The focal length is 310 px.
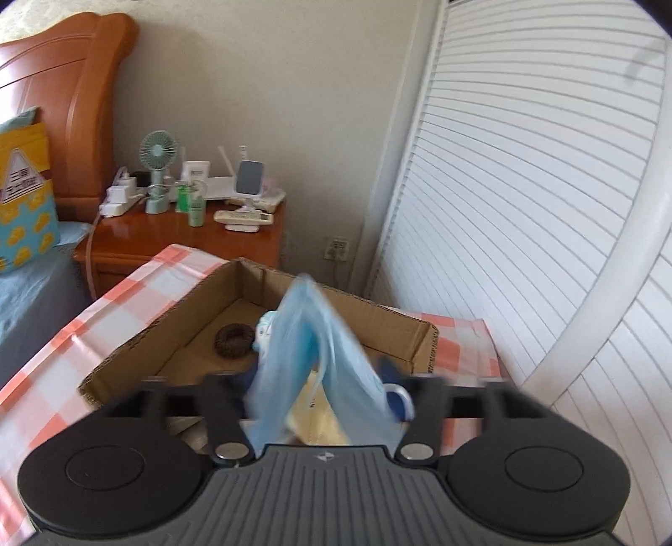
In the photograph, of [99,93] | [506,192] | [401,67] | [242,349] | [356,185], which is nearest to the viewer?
[242,349]

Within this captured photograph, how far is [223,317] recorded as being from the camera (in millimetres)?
368

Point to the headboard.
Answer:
[72,105]

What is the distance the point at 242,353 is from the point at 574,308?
39.1 centimetres

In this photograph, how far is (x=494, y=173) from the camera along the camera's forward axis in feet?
1.503

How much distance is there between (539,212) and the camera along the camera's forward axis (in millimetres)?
356

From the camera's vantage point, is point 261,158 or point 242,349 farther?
point 261,158

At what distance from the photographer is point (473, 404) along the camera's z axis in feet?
0.262

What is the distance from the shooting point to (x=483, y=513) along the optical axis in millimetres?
38

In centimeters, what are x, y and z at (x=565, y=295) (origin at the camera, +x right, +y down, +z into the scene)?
(29.6, 0.8, 30.5)

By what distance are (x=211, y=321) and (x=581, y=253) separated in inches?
17.95

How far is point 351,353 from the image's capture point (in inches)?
4.42

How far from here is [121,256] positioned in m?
0.548

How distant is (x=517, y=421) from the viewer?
2.34 inches

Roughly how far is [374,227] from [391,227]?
3.02 inches

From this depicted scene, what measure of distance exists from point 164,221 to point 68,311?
32.5 centimetres

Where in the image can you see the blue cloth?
(311, 349)

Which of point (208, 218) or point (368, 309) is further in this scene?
point (208, 218)

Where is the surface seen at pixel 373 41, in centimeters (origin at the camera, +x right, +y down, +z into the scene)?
(13.1, -69.1, 67.1)
